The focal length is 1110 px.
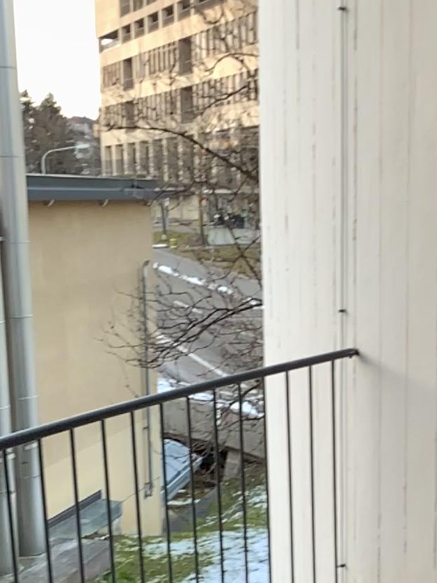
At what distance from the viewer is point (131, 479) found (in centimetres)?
325

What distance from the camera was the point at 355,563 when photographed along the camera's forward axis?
413cm

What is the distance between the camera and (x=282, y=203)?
4320 mm

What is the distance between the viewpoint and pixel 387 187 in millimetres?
3885

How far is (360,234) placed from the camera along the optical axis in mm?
3982

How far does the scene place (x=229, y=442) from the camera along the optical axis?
3.63 meters

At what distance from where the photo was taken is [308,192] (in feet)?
13.7

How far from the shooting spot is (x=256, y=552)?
3708 millimetres

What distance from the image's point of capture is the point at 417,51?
375cm
